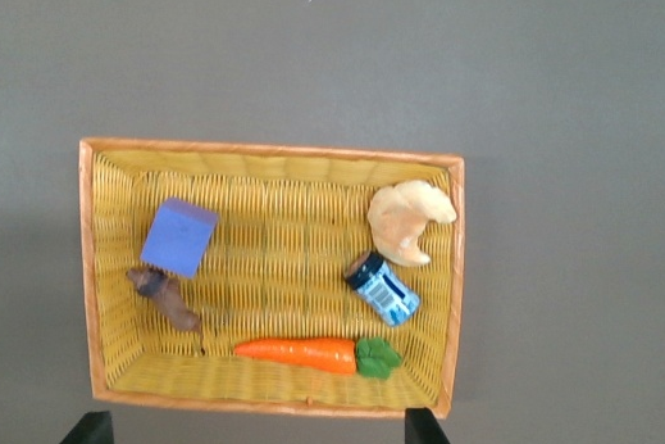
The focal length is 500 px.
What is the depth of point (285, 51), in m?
0.55
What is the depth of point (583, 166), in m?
0.56
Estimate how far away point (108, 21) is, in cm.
54.8
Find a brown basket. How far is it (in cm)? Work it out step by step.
Position in the image: (288, 204)
Opposite edges: (83, 271), (461, 287)
Span in the image = sqrt((461 - 83)^2 + (287 - 271)^2) = 378 px
Physical span ≈ 39.3 cm
Distance from the camera = focal length * physical span / span in the image = 500 * 39.3 / 378 = 52.0 cm
